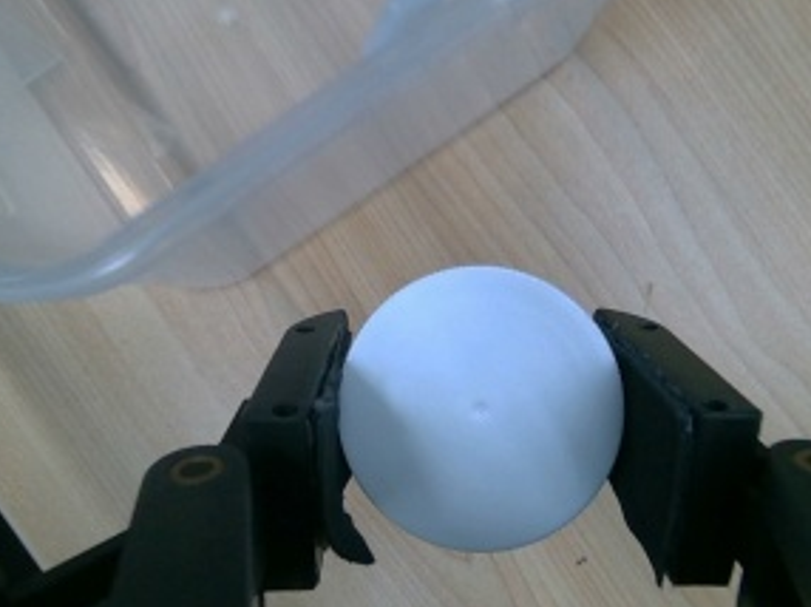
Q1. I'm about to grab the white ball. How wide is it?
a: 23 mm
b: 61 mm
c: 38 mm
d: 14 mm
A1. c: 38 mm

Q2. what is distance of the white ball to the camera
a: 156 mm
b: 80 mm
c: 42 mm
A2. b: 80 mm

